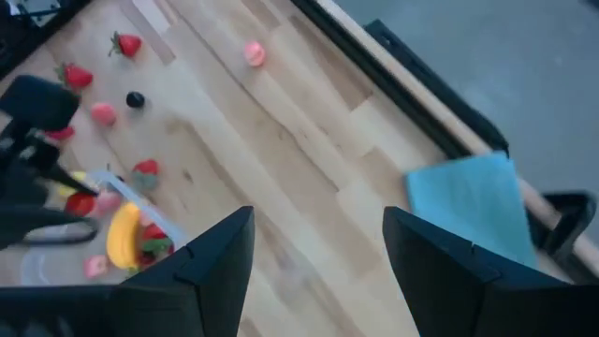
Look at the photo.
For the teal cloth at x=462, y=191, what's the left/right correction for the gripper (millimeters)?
181 mm to the right
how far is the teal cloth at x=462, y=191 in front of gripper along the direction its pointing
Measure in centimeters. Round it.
22 cm
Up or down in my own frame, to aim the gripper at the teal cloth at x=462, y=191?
down
